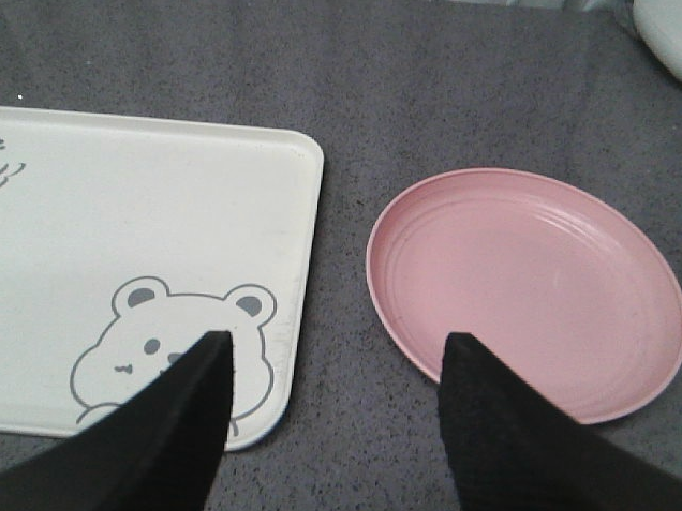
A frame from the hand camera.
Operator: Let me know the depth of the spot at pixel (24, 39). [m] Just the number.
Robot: 0.549
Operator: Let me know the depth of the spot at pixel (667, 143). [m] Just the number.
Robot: 0.480
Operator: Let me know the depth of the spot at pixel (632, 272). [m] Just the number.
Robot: 0.359
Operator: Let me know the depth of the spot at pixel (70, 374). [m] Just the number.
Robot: 0.313
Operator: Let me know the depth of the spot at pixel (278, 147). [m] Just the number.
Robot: 0.444
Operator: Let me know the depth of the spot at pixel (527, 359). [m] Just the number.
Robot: 0.328
